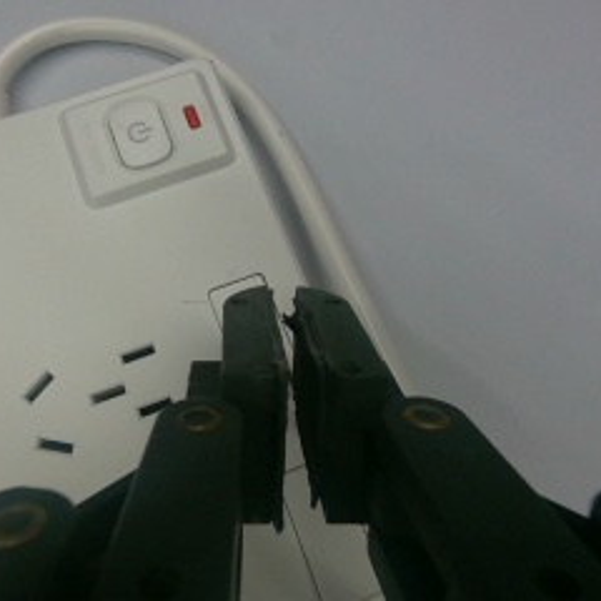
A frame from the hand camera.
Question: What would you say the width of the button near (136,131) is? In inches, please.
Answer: about 0.5 in

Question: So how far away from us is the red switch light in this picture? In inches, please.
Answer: about 5.4 in

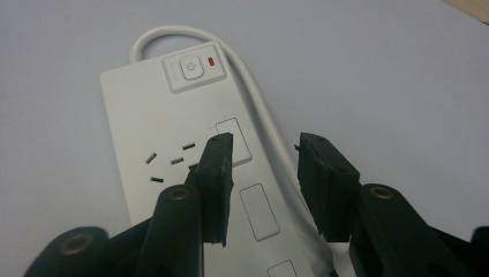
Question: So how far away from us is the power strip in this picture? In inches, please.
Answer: about 6.4 in

